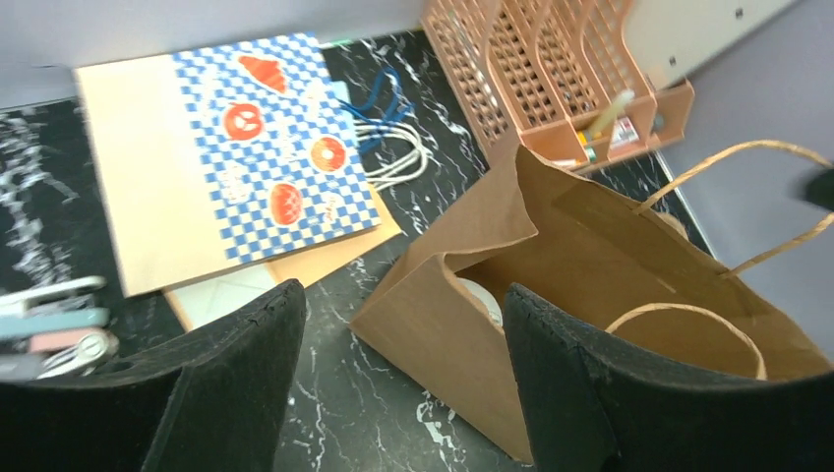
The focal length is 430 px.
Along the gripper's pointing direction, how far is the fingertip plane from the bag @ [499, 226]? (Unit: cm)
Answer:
9.1
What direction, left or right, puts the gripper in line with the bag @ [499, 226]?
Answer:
right
